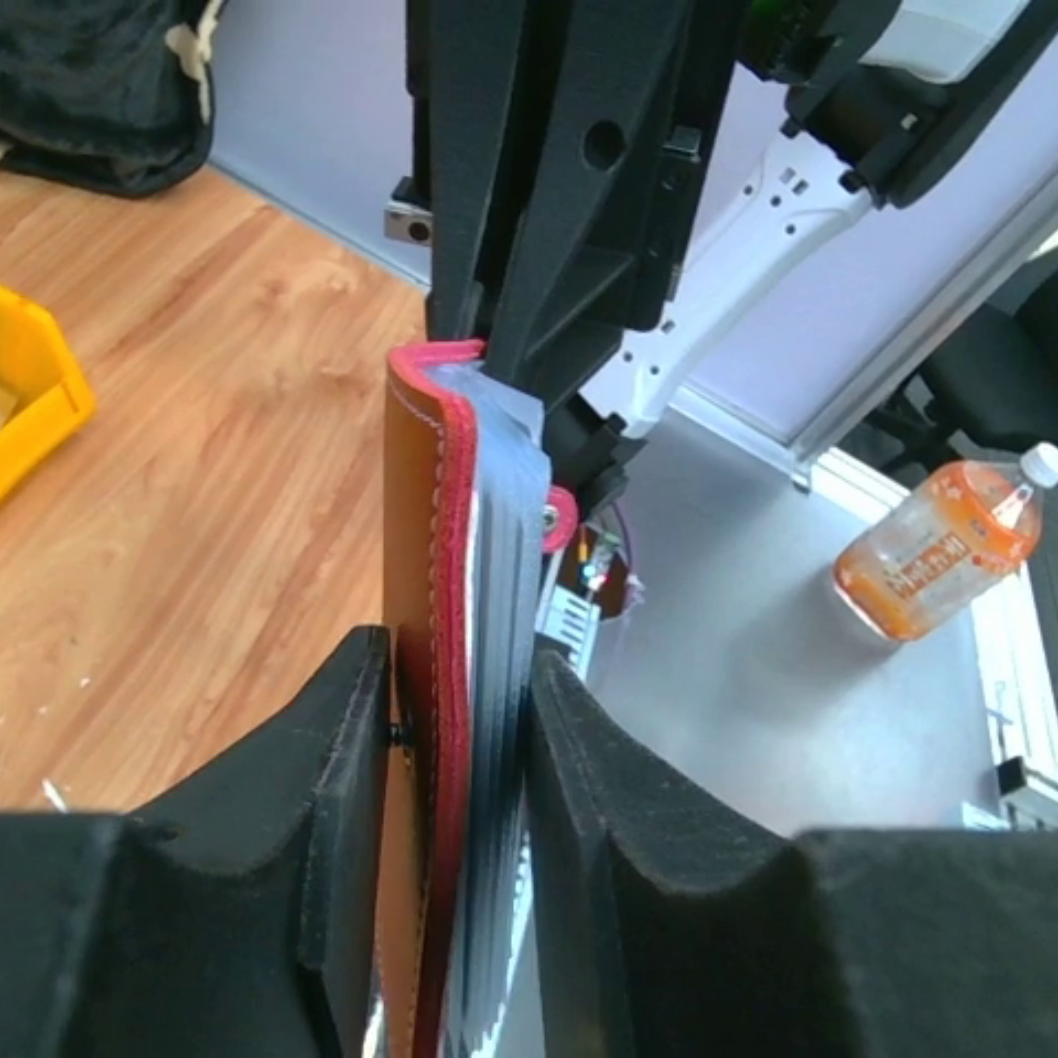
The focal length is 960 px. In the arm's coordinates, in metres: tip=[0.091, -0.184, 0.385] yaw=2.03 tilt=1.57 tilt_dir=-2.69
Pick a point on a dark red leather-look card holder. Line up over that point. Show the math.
Dark red leather-look card holder: pixel (428, 413)
Going straight down, the gripper lands at: (464, 657)
Error right in the image ≈ -0.021 m
Error up in the image ≈ 0.006 m
Image right, in the arm's axes = (cos(yaw), sin(yaw)) = (cos(2.03), sin(2.03)) = (-0.443, 0.896)
Image up, in the arm's axes = (-sin(yaw), cos(yaw)) = (-0.896, -0.443)
Move = error right · image right + error up · image up = -0.021 · (-0.443, 0.896) + 0.006 · (-0.896, -0.443) = (0.004, -0.021) m
New position = tip + move = (0.091, -0.184) + (0.004, -0.021) = (0.095, -0.205) m
Distance to move = √(0.004² + (-0.021)²) = 0.021 m
Lined up before moving (within 0.02 m)? 0.021 ≥ 0.02, so no
